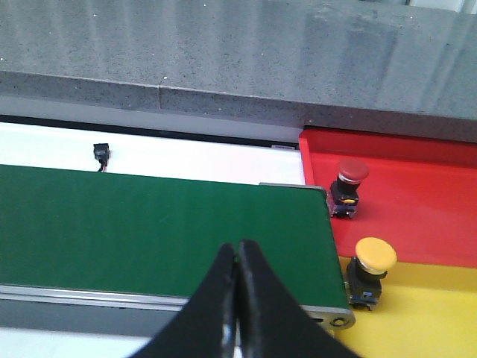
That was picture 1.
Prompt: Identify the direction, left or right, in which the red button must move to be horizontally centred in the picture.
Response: left

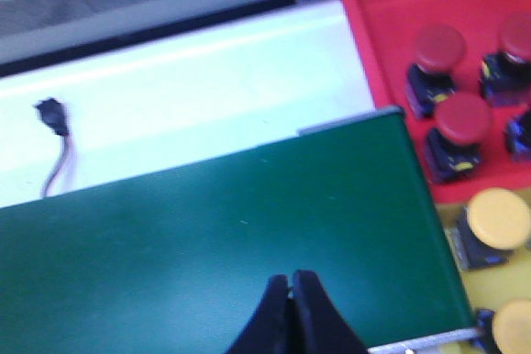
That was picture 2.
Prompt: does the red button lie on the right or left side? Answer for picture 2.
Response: right

